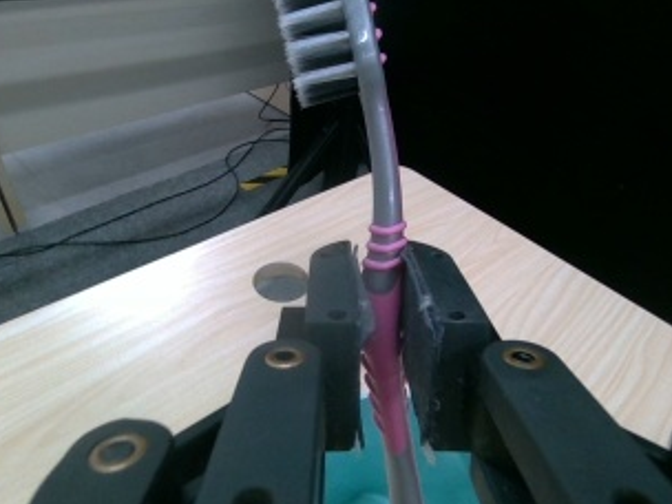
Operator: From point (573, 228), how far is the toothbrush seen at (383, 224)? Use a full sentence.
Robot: Between point (573, 228) and the toothbrush seen at (383, 224), the distance is 76.4 centimetres.
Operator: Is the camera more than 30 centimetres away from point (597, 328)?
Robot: Yep
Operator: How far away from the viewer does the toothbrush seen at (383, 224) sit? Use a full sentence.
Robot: The toothbrush seen at (383, 224) appears at a camera distance of 9.6 centimetres.
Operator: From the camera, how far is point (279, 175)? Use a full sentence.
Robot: By my estimate, point (279, 175) is 183.0 centimetres from the camera.
